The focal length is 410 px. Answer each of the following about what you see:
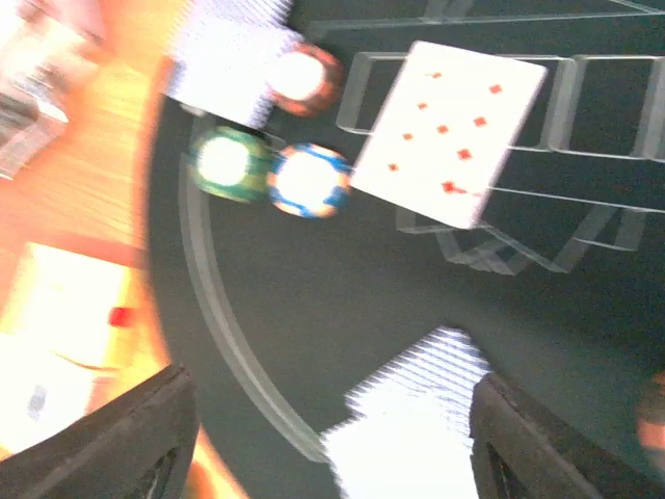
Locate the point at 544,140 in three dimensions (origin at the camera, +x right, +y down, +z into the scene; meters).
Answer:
(0.097, -0.049, 0.184)

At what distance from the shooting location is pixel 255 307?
0.763ft

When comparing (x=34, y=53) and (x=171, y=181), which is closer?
(x=171, y=181)

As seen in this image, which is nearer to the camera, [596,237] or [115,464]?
[115,464]

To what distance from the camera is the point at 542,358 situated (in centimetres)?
16.9

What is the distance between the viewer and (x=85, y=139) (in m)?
0.331

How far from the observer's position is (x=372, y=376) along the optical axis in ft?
0.648

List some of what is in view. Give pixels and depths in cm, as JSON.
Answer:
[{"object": "black mat", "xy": [312, 303], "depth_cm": 21.8}, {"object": "red-pip card", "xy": [448, 131], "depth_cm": 20.3}]

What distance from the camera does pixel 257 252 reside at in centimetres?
23.9

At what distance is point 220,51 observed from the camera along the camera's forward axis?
0.266m

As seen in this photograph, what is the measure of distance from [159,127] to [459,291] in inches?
9.42

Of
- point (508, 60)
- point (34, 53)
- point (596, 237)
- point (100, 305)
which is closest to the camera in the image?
point (596, 237)

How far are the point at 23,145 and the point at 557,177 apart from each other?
1.384 feet

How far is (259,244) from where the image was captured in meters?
0.239

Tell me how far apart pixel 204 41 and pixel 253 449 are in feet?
0.855

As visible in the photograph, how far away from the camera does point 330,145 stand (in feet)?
0.756

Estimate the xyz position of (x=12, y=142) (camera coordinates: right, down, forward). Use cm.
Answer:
(-28.9, -9.6, 36.4)

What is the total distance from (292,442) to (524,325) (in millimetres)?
127
